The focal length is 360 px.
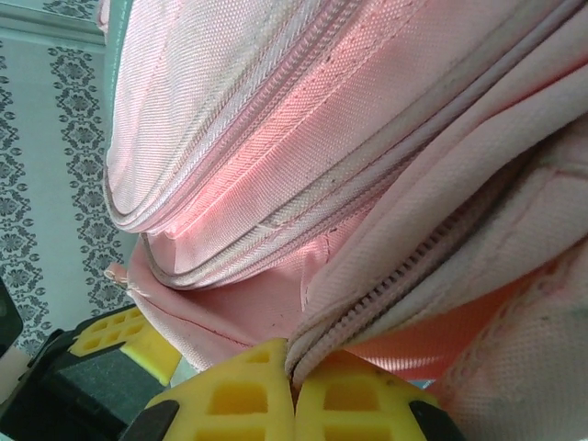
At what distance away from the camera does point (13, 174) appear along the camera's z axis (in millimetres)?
597

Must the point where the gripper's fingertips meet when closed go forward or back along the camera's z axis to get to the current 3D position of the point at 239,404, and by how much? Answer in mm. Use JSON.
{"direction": "back", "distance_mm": 22}

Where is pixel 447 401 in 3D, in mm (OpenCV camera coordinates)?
(29, 34, 68)

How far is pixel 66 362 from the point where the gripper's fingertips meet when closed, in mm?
159

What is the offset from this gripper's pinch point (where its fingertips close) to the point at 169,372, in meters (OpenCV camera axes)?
(-0.071, 0.048, 0.108)

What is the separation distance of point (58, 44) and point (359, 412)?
0.811 m

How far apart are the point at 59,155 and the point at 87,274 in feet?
0.720

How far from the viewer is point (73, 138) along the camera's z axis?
657 millimetres

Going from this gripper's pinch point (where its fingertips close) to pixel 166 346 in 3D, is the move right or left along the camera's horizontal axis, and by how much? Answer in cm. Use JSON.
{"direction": "left", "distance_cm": 7.3}

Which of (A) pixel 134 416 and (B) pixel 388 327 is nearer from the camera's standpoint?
(B) pixel 388 327

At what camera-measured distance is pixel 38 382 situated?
0.189m

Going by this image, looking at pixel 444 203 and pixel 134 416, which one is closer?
pixel 444 203

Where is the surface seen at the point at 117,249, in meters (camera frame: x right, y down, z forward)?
(-0.343, 0.048, 0.696)

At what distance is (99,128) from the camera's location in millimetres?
686

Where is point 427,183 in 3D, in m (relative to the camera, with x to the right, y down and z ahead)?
(0.024, -0.007, 0.064)

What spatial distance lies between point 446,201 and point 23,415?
0.711 feet

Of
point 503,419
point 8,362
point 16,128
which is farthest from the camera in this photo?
point 16,128

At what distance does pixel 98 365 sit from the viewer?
0.188 metres

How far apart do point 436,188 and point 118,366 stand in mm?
194

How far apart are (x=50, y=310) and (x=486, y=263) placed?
736 mm

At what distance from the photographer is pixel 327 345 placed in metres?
0.071

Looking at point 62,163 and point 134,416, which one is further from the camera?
point 62,163

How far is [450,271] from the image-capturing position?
0.066 meters

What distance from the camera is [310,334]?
7.3 cm

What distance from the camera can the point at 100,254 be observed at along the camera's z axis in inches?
26.64

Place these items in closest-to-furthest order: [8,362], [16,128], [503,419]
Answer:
[503,419], [8,362], [16,128]
